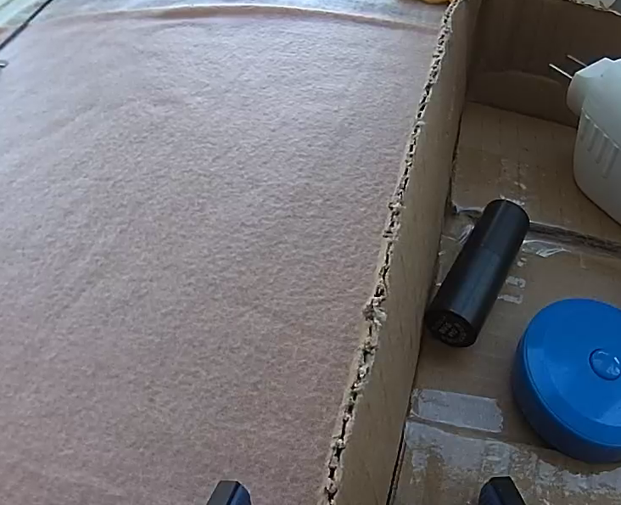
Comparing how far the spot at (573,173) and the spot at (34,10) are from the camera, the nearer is the spot at (573,173).
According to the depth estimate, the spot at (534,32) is 0.201m from the camera.
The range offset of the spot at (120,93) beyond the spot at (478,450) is 0.136m.
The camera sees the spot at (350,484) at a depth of 0.073m.
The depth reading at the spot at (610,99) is 0.157m.
